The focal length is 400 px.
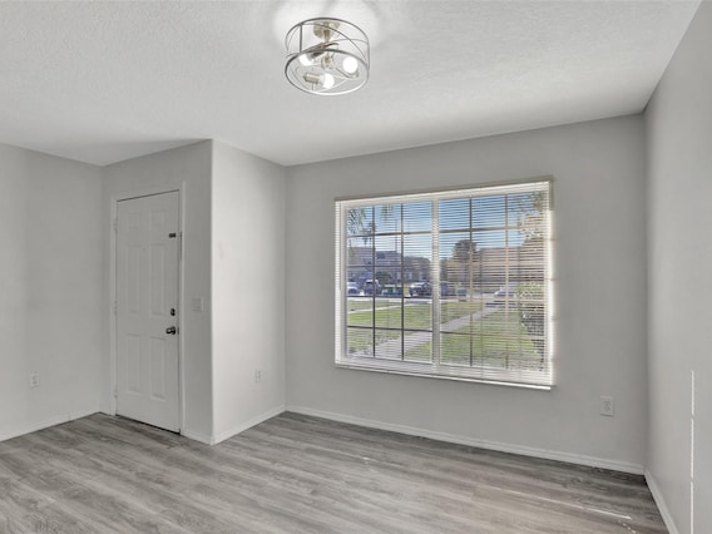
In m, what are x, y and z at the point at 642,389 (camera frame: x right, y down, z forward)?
(1.98, 0.84, 2.71)

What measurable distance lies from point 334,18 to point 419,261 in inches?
85.1

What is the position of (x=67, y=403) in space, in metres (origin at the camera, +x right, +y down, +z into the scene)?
(-2.75, 1.30, 3.93)

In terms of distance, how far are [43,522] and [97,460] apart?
75 centimetres

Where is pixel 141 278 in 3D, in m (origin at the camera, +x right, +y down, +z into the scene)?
(-2.04, 0.11, 3.89)

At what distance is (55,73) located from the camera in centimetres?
227

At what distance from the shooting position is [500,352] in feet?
10.4

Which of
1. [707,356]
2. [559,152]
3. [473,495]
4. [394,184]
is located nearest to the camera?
[707,356]

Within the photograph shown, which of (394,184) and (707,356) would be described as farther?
(394,184)

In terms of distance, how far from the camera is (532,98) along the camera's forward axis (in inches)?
100

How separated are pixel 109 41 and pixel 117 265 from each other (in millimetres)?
2680

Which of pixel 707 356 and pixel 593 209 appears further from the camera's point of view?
pixel 593 209

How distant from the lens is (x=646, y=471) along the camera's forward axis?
2.66 metres

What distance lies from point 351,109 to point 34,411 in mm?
3819

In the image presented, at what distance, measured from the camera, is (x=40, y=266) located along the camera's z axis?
149 inches

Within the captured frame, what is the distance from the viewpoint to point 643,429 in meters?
2.70

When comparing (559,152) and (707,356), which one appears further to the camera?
(559,152)

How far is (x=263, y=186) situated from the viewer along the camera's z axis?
3.96 m

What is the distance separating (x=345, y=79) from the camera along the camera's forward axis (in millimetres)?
2150

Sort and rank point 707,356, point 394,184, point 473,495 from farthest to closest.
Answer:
point 394,184 > point 473,495 > point 707,356

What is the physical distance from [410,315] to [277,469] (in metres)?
1.61

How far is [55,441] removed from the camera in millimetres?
3446

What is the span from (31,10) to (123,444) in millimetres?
3076
